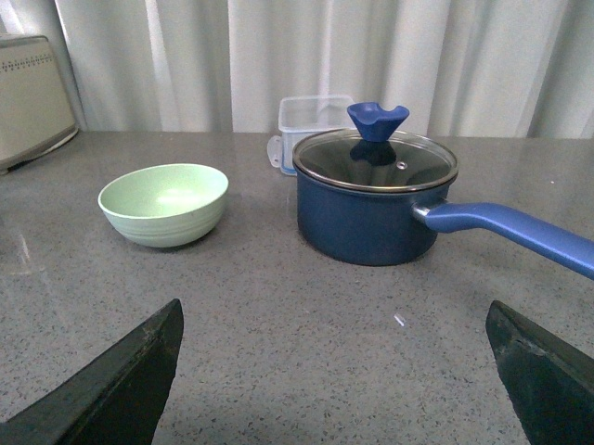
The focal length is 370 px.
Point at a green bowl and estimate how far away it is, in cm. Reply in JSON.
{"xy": [164, 205], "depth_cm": 44.8}
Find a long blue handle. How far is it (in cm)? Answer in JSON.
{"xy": [506, 233], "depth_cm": 25.9}
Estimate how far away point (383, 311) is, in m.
0.314
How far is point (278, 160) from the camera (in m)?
0.604
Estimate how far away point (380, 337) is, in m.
0.289
